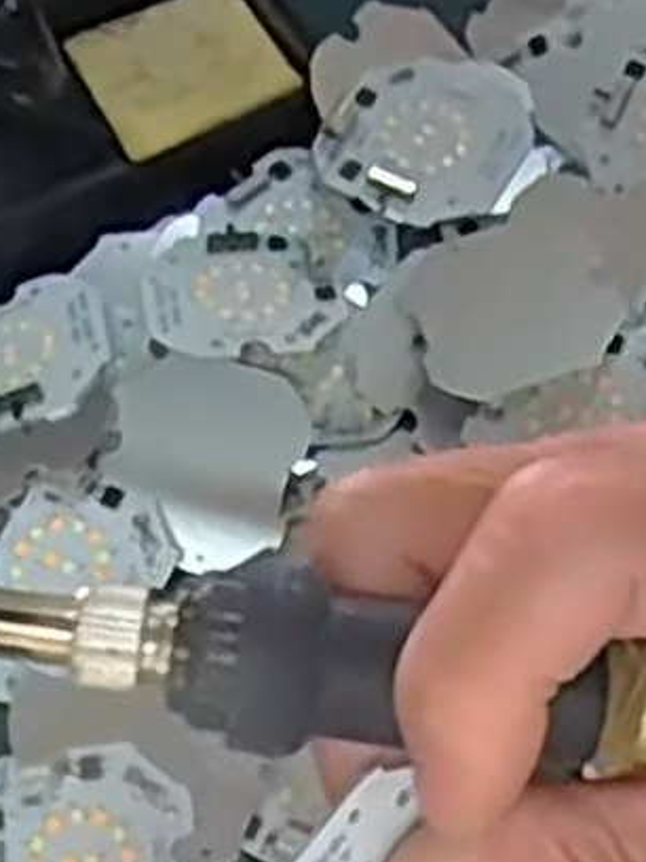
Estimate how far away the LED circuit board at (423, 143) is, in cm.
40.0
